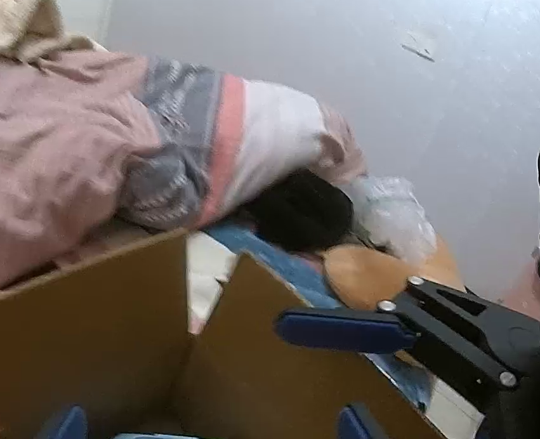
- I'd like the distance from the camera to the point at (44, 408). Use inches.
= 6.4
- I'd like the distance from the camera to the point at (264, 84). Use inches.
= 28.3
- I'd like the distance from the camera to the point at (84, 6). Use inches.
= 92.4
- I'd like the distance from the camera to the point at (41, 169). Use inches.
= 13.7
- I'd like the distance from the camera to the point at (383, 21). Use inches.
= 66.1
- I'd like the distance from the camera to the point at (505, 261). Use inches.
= 64.4
